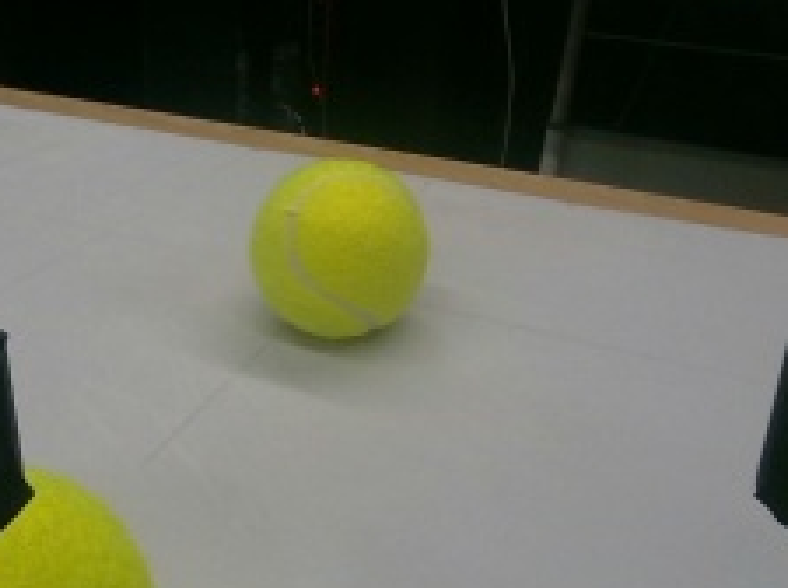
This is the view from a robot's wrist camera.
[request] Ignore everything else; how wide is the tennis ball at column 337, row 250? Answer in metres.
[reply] That'd be about 0.062 m.
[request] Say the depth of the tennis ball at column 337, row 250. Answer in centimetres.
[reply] Maybe 25.4 cm.
